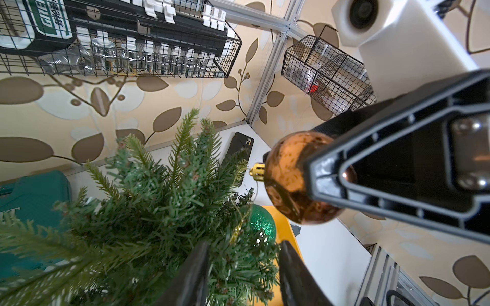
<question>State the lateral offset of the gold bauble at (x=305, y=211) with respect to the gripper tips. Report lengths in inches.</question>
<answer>Maybe 1.2 in right.</answer>
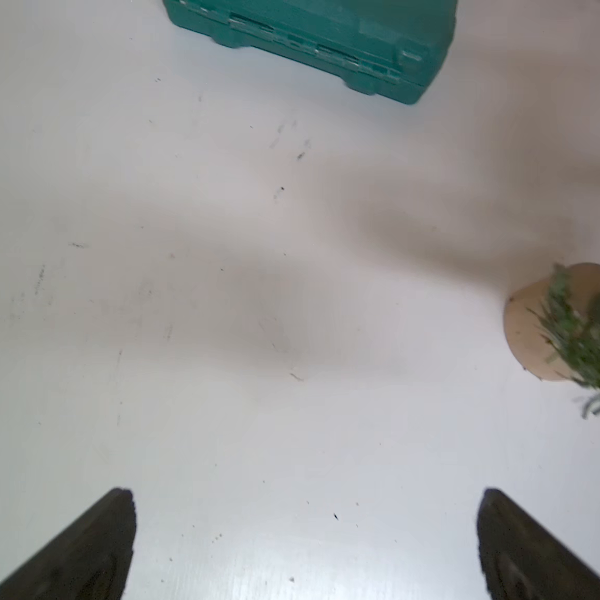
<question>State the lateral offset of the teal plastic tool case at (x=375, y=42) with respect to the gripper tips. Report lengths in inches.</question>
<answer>Maybe 2.1 in right.</answer>
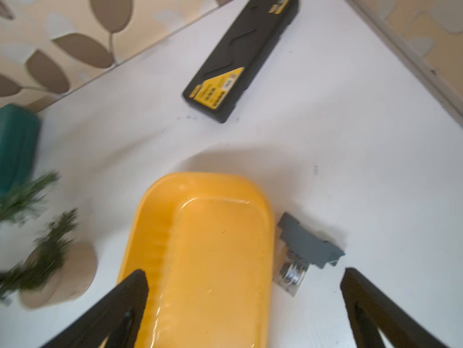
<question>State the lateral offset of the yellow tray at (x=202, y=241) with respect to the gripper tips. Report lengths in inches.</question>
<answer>Maybe 2.1 in left.</answer>
